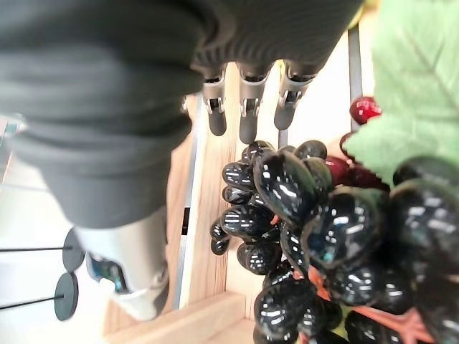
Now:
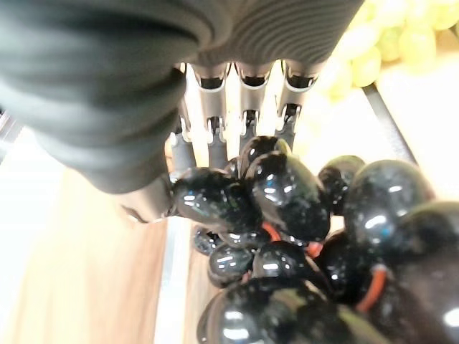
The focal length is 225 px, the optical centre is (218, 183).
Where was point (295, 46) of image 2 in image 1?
on the gripper
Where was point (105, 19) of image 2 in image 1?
on the gripper
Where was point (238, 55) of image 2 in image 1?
on the gripper
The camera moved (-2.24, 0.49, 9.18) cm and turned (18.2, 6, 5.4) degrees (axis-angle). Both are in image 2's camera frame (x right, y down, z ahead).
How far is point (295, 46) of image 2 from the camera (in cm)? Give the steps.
Same point in image 1: it moves with the camera, so can't triangulate
Depth by eye ≈ 7.8 cm
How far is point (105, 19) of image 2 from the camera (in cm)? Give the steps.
Same point in image 1: it moves with the camera, so can't triangulate
Depth by eye ≈ 3.8 cm
